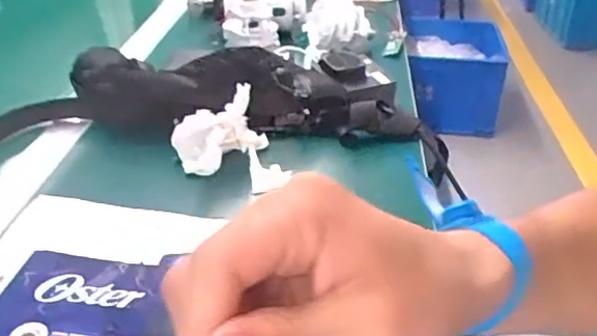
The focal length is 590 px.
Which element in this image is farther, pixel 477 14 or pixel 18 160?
pixel 477 14

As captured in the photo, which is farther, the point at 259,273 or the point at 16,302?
the point at 16,302

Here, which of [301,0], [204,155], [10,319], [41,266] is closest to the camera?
[10,319]

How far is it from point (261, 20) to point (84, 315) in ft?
1.45

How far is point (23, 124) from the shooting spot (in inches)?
22.88

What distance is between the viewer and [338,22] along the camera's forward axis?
76.4cm

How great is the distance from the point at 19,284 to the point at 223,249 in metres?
0.29

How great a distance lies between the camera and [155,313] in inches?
15.40

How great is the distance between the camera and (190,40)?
732mm

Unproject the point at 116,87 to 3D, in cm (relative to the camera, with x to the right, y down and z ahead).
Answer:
(-17.2, -7.6, 56.2)

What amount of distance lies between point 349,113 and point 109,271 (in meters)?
0.28

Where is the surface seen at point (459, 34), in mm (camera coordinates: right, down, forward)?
(678, -560, 2500)

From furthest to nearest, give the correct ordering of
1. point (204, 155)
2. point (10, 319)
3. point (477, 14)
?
point (477, 14) > point (204, 155) > point (10, 319)

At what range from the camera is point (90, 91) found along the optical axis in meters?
0.59

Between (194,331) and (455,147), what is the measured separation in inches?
84.70

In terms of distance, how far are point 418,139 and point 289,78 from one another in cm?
15.1

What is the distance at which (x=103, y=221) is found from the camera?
0.48 metres

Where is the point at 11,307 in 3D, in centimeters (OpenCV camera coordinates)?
(-18.6, 9.0, 38.5)

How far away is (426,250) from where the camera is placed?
19.8 cm

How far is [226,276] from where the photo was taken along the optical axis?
6.57 inches

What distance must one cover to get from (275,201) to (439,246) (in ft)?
0.21

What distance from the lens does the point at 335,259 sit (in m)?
0.18

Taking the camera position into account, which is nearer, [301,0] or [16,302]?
[16,302]
